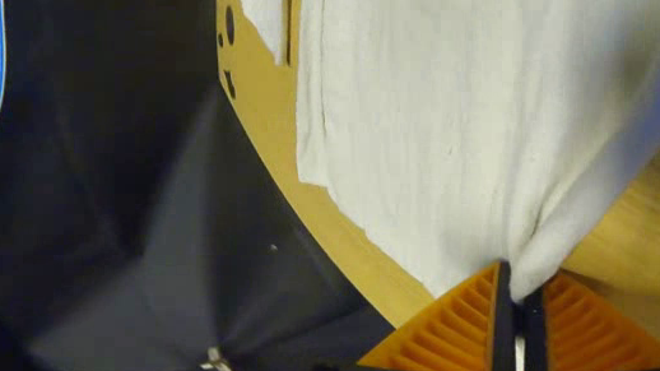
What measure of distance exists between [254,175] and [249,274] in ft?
0.66

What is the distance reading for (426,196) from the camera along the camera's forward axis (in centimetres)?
18.2

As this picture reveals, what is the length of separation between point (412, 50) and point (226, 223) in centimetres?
64.0

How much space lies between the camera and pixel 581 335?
86mm

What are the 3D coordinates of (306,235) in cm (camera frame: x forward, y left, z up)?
(76.1, 4.9, -10.3)

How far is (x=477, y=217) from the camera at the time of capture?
151 mm

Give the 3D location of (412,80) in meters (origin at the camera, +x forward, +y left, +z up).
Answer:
(0.160, -0.033, 0.048)

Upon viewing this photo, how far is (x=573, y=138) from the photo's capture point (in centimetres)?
9.5

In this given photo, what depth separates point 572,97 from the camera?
9.0 cm

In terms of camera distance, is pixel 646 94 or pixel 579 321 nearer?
pixel 646 94

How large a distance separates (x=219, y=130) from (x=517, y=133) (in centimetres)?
67.4

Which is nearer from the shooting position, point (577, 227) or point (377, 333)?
point (577, 227)

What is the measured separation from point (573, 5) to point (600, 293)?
10.7 centimetres

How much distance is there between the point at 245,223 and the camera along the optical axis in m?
0.74

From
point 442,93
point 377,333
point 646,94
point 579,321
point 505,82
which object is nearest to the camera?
point 646,94

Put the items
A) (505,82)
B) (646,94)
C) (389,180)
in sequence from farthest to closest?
(389,180)
(505,82)
(646,94)

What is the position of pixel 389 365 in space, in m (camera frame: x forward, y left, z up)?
(0.096, -0.009, -0.052)

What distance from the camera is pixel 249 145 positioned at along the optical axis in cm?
74.9

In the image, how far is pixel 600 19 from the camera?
0.237 ft

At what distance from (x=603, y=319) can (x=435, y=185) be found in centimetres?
9.7

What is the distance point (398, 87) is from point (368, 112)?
0.112 ft

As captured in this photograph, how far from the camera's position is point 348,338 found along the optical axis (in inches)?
27.07
